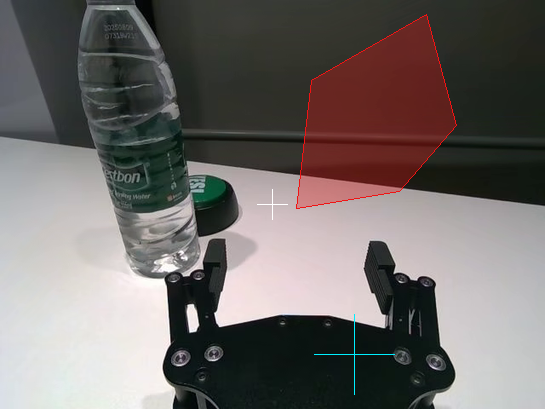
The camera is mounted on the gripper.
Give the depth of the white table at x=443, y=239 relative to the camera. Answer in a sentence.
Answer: In this image, the depth of the white table at x=443, y=239 is roughly 33 centimetres.
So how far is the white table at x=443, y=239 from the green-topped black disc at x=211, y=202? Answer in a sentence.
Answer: The distance separating the white table at x=443, y=239 and the green-topped black disc at x=211, y=202 is roughly 23 centimetres.
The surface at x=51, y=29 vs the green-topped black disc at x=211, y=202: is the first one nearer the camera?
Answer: no
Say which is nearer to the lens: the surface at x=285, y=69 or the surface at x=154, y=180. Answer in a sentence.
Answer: Comparing the surface at x=285, y=69 with the surface at x=154, y=180, the nearer to the camera is the surface at x=154, y=180.
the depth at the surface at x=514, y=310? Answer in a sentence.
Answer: The distance between the lens and the surface at x=514, y=310 is 25 centimetres.
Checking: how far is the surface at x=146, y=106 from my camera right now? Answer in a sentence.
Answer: The camera's distance to the surface at x=146, y=106 comes out to 21 centimetres.
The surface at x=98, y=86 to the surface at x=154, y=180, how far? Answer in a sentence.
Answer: The real-world distance between the surface at x=98, y=86 and the surface at x=154, y=180 is approximately 7 centimetres.
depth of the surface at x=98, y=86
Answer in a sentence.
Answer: Measured from the camera, the surface at x=98, y=86 is 20 centimetres away.
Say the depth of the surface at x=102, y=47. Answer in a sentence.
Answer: Judging by eye, the surface at x=102, y=47 is 19 centimetres from the camera.
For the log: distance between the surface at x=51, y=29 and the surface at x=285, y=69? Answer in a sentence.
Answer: Taking depth into account, the surface at x=51, y=29 and the surface at x=285, y=69 are 47 centimetres apart.
